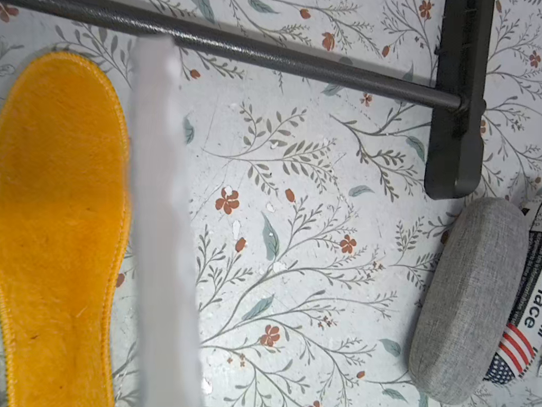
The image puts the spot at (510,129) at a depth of 14.1 inches.
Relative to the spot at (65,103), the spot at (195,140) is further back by 1.6 inches.
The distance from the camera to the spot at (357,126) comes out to 11.0 inches.
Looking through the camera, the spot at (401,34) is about 11.7 inches away.
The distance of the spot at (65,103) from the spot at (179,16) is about 3.3 inches.
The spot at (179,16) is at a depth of 8.4 inches.
